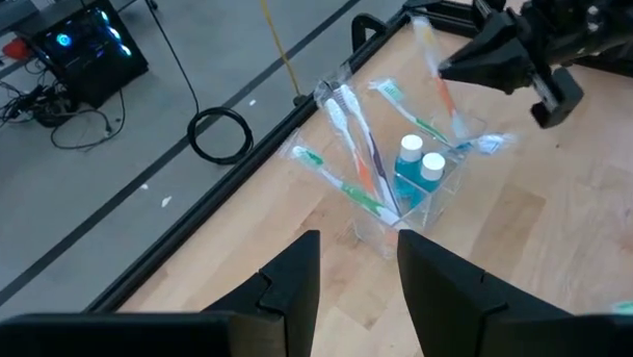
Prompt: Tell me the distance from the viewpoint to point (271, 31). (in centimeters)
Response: Around 234.9 centimeters.

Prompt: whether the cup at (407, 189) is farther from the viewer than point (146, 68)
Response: no

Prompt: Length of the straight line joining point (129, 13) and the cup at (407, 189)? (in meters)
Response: I get 3.233 meters.

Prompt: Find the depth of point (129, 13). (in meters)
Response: About 2.801 meters.

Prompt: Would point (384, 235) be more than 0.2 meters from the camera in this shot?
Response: yes

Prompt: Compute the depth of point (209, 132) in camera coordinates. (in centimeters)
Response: Close to 175.9 centimeters.

